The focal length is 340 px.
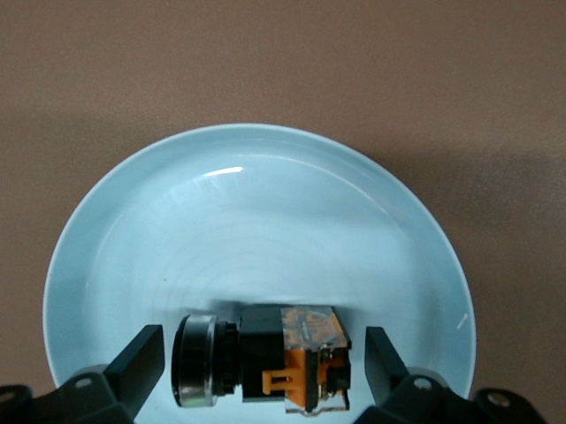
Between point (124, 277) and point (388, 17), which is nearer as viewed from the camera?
point (388, 17)

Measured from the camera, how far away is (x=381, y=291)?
149mm

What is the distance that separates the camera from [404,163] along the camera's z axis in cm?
14.7

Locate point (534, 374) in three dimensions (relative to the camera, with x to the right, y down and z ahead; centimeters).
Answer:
(11.3, 7.2, 15.4)

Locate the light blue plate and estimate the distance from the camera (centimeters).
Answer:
(256, 212), 14.9 centimeters

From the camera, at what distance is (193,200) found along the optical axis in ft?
0.49

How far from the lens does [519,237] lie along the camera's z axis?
14.6 cm

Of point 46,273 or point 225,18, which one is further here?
point 46,273

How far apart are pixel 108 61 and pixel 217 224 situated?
0.09 metres

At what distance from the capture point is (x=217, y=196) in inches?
5.86

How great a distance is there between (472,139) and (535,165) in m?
0.03

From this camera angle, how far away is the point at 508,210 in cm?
14.5

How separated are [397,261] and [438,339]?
0.127 feet

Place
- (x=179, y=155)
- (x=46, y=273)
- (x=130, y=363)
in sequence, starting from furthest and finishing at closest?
(x=46, y=273) → (x=179, y=155) → (x=130, y=363)

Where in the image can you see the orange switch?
(283,355)

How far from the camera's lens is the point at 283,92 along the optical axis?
0.483 ft

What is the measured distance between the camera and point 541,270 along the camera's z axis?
14.7 cm

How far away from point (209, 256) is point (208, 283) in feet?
0.04

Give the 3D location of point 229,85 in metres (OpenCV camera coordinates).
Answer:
(-0.025, -0.057, 0.149)
